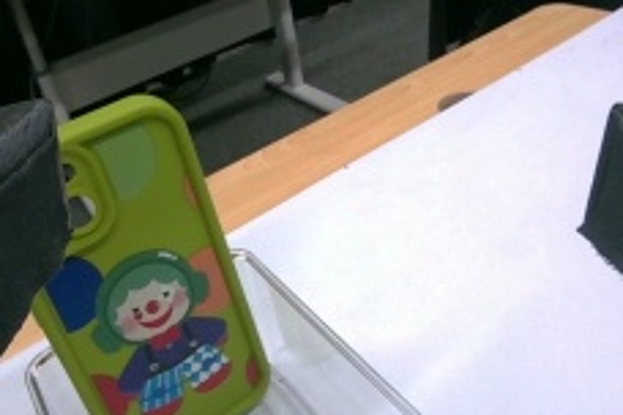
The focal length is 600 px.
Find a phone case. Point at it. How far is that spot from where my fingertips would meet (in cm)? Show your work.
Where the fingertips would meet: pixel (336, 164), depth: about 11.2 cm
Phone case: pixel (140, 309), depth: about 23.0 cm
Forward = object depth - fingertip depth = 23.0 - 11.2 = 11.8 cm
Right of the fingertips: about -6.5 cm
Down from the fingertips: about 5.9 cm
Straight-line distance = sqrt(forward^2 + right^2 + down^2) = sqrt(11.8^2 + (-6.5)^2 + 5.9^2) = 14.7 cm
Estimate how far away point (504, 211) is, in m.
0.365
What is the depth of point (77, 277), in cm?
21.4
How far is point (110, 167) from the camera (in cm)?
21.0
